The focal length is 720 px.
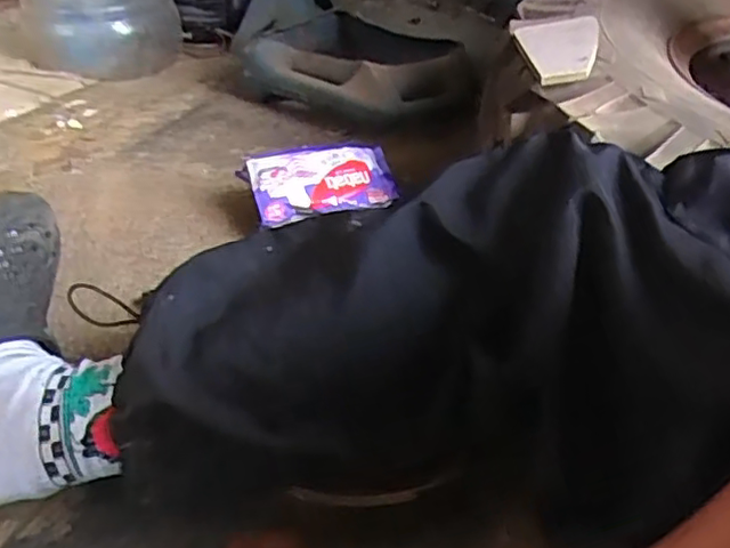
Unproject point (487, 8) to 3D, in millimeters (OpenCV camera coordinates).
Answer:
(225, -487, 1332)

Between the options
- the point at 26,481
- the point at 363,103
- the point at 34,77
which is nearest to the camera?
the point at 26,481

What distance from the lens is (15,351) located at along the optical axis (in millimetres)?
492

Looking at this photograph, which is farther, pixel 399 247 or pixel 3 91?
pixel 3 91

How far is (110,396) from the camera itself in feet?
1.529

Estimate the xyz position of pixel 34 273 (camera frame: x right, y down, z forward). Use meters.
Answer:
(-0.255, 0.000, 0.559)

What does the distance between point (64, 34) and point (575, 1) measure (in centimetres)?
67.8

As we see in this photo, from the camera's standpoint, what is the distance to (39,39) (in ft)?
3.336

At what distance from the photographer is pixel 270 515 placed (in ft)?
1.569

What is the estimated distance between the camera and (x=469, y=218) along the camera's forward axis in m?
0.468

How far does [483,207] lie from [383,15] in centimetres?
103.8

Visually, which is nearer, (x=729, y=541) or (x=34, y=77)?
(x=729, y=541)

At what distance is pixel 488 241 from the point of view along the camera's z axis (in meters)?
0.460

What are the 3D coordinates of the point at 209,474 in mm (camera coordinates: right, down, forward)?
(-101, 129, 469)

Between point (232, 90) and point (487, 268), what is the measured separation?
0.672 meters

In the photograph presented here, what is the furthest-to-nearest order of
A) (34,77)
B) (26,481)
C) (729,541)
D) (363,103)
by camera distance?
(34,77) > (363,103) > (26,481) > (729,541)

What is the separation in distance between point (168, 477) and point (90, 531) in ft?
0.254

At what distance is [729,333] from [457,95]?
601 millimetres

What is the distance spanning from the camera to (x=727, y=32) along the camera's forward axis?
847mm

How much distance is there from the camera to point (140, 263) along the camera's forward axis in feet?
2.389

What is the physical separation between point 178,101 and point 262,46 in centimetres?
14.6

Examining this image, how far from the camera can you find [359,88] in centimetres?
92.3

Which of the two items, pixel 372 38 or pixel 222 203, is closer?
pixel 222 203
